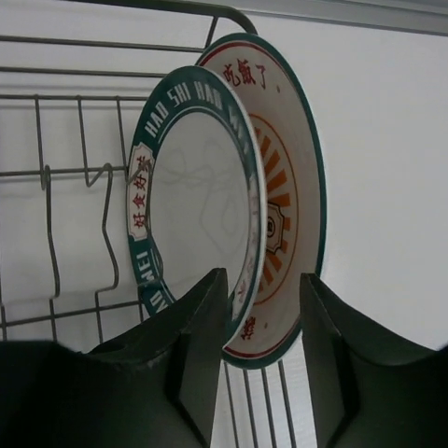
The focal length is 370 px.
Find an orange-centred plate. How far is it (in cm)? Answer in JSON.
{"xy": [290, 215], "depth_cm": 17.7}
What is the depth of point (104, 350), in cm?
7.6
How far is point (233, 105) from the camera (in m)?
0.183
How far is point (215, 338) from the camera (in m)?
0.120
